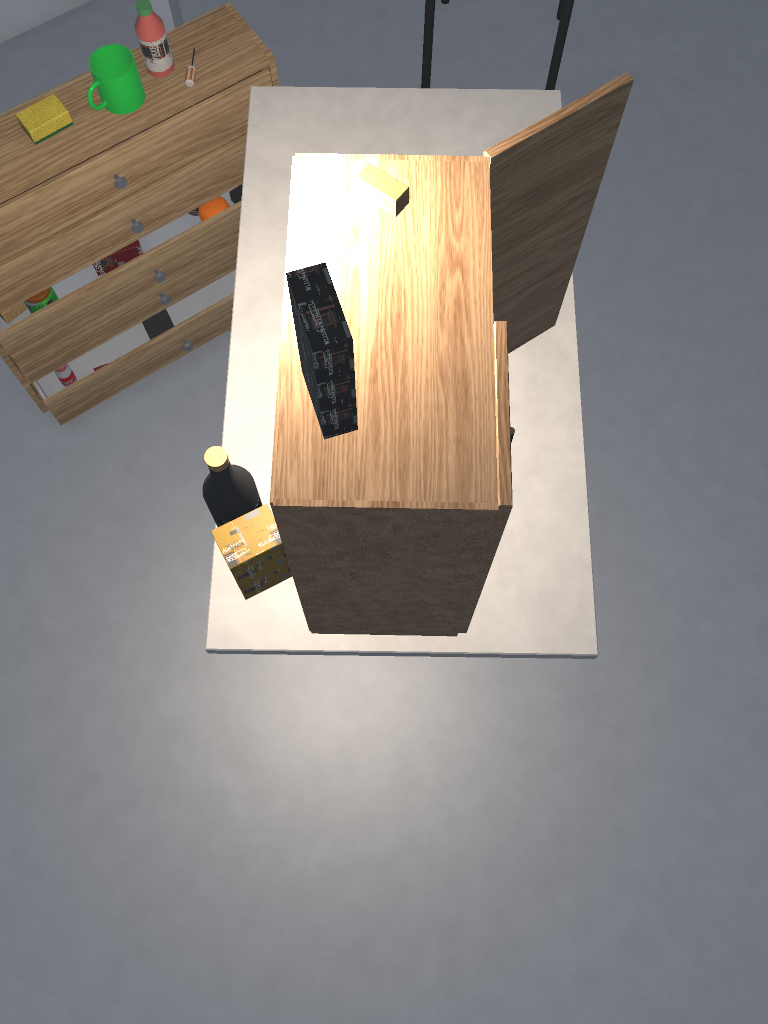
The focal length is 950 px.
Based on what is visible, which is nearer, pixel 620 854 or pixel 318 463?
pixel 318 463

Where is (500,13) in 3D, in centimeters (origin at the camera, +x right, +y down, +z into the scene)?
(37.9, -162.1, 308.3)

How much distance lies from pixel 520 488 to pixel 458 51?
2.051 meters

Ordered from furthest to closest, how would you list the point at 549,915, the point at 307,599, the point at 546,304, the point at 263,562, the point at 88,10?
the point at 88,10
the point at 549,915
the point at 546,304
the point at 263,562
the point at 307,599

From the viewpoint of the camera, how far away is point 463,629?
1.447 metres

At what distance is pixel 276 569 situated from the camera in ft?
4.708

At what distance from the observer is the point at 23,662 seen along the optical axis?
2.338 m

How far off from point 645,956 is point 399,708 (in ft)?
2.532

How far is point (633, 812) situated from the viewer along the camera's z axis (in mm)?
2217

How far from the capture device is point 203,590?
240.3cm

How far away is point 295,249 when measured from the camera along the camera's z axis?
41.55 inches

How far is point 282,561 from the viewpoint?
1.417 meters

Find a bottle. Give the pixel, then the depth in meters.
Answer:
(228, 488), 1.308 meters

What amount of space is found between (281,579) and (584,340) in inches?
58.86

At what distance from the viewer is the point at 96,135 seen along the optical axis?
6.417 feet

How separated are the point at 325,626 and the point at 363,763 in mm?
932

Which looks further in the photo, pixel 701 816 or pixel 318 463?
pixel 701 816

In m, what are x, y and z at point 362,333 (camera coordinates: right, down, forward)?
(-0.023, -0.192, 1.018)
